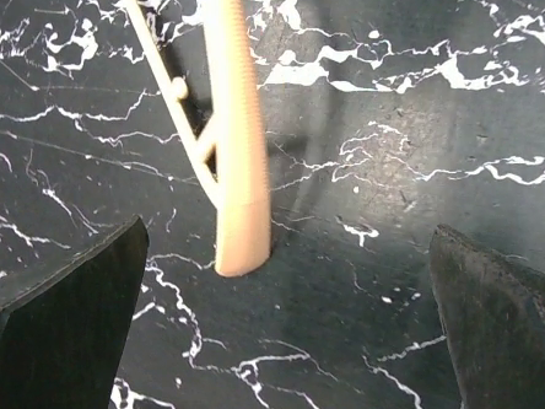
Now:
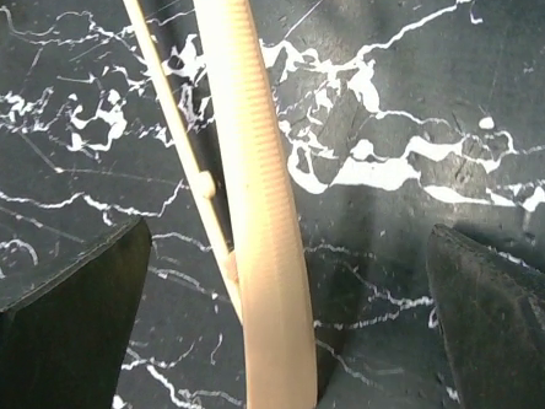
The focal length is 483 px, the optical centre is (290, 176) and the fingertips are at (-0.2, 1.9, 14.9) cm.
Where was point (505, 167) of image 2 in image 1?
[385, 64]
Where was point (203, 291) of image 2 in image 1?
[161, 175]
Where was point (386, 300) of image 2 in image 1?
[302, 166]
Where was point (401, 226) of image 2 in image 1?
[314, 111]
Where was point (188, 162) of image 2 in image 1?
[160, 74]
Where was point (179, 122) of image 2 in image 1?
[152, 42]
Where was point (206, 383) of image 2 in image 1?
[162, 248]
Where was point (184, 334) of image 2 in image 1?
[144, 212]
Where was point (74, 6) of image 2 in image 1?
out of view
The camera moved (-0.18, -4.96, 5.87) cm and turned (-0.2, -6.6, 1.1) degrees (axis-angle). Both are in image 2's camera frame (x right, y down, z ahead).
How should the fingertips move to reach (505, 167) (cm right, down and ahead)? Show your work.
Same point in image 1: (385, 64)
Lens distortion: small
Corrected for the turn = (385, 64) rotated by (0.2, 6.6, -1.1) degrees = (442, 56)
Parallax in y = 56 − 167 = -111 px
Pixels from centre = 56 − 176 = -120 px
Depth = (focal length × move down − pixels from centre × move ahead) ÷ parallax = (483 × (-4.96) − (-120) × 5.87) ÷ (-111) = (-2395.68 − (-704.4)) ÷ (-111) = -1691.28 ÷ (-111) = 15.2 cm
Right of the camera = (x − centre x) × depth ÷ focal length = (505 − 290) × 15.2 ÷ 483 = 6.8 cm
Down from the camera = (y − centre y) × depth ÷ focal length = (167 − 176) × 15.2 ÷ 483 = -0.3 cm
From the fingertips = (right, down, depth) − fingertips = (6.8, -0.3, 15.2) − (-0.2, 1.9, 14.9) = (7.0, -2.2, 0.3) cm
Would the fingertips close on that exact spot? no
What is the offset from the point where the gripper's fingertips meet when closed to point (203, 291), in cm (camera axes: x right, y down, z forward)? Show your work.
Same point in image 1: (161, 175)
Lens distortion: small
Corrected for the turn = (161, 175) rotated by (0.2, 6.6, -1.1) degrees = (219, 175)
Parallax in y = 175 − 291 = -116 px
Pixels from centre = 175 − 176 = -1 px
Depth = (focal length × move down − pixels from centre × move ahead) ÷ parallax = (483 × (-4.96) − (-1) × 5.87) ÷ (-116) = (-2395.68 − (-5.87)) ÷ (-116) = -2389.81 ÷ (-116) = 20.6 cm
Right of the camera = (x − centre x) × depth ÷ focal length = (203 − 290) × 20.6 ÷ 483 = -3.7 cm
Down from the camera = (y − centre y) × depth ÷ focal length = (291 − 176) × 20.6 ÷ 483 = 4.9 cm
From the fingertips = (right, down, depth) − fingertips = (-3.7, 4.9, 20.6) − (-0.2, 1.9, 14.9) = (-3.5, 3.0, 5.7) cm
Would the fingertips close on that exact spot? no
